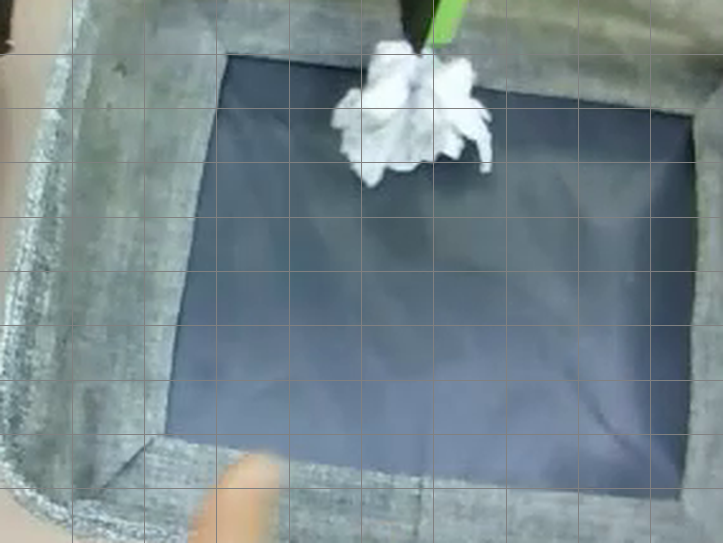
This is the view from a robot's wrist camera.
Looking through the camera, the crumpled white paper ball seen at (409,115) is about 34.5 centimeters away.
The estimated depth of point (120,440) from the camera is 32.5 centimeters.
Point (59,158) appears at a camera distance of 28.0 centimeters.
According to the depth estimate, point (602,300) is 35.9 centimeters from the camera.
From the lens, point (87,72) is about 29.4 centimeters away.
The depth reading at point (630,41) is 37.6 centimeters.
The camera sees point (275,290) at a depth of 35.1 centimeters.
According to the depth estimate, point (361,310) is 35.1 centimeters from the camera.
